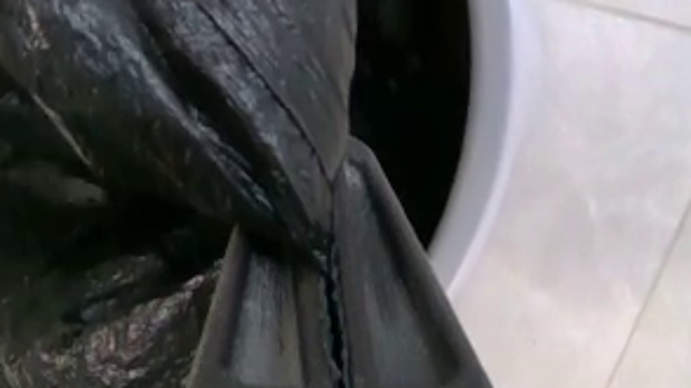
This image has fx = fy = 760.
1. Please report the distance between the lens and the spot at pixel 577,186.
49.9cm
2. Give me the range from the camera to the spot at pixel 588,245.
50.6cm
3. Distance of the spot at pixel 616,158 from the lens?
49.1cm
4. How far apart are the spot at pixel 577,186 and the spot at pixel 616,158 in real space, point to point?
2.9cm
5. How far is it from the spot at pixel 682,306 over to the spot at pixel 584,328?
5.9cm
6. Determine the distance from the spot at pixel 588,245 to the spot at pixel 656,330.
6.6cm
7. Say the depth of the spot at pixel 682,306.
49.2cm
